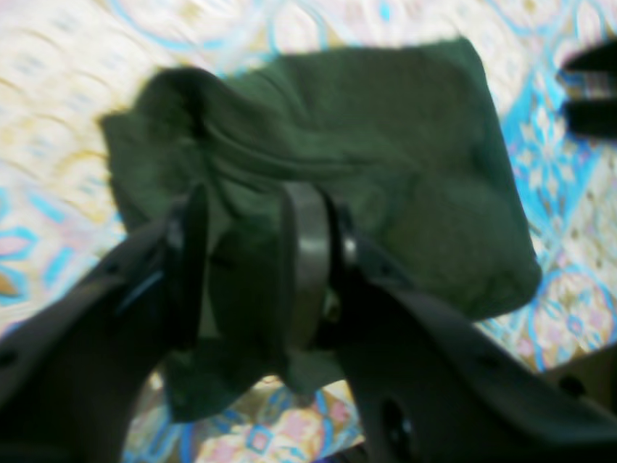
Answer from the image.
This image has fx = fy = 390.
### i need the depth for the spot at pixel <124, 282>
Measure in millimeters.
77 mm

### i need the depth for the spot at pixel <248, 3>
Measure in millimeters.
219 mm

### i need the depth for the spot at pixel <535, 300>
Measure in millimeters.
312 mm

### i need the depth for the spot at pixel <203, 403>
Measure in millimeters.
196 mm

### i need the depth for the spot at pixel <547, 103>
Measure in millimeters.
316 mm

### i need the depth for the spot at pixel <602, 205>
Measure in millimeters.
340 mm

